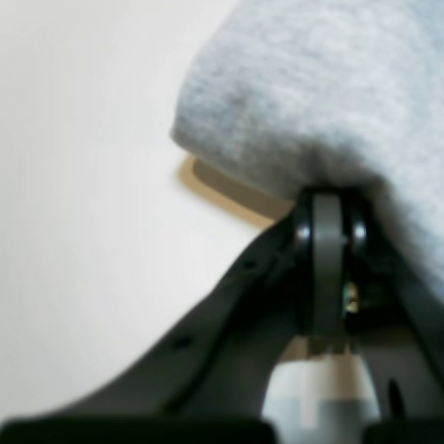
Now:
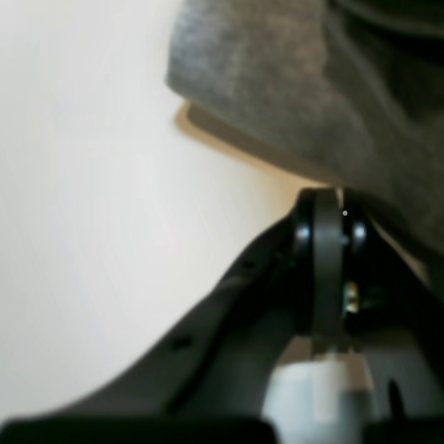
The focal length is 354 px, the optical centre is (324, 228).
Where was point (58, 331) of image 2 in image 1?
[86, 352]
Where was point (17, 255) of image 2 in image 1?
[46, 268]
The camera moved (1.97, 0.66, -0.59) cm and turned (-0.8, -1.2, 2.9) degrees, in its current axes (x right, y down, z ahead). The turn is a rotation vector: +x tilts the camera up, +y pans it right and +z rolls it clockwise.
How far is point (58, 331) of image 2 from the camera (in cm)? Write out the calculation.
In image 1: (86, 352)
Lens distortion: small
Without the rotation = (86, 352) rotated by (0.8, 1.2, -2.9) degrees = (104, 356)
Parallax in x = 104 - 58 = 46 px
Pixels from centre = 104 - 324 = -220 px
Depth = (focal length * move right - pixels from centre * move ahead) / parallax = (354 * 1.97 - (-220) * (-0.59)) / 46 = (697.38 - 129.8) / 46 = 567.58 / 46 = 12.3 cm
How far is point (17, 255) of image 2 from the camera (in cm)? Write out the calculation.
In image 1: (46, 268)
Lens distortion: small
Without the rotation = (46, 268) rotated by (0.8, 1.2, -2.9) degrees = (60, 276)
Parallax in x = 60 - 17 = 43 px
Pixels from centre = 60 - 324 = -264 px
Depth = (focal length * move right - pixels from centre * move ahead) / parallax = (354 * 1.97 - (-264) * (-0.59)) / 43 = (697.38 - 155.76) / 43 = 541.62 / 43 = 12.6 cm
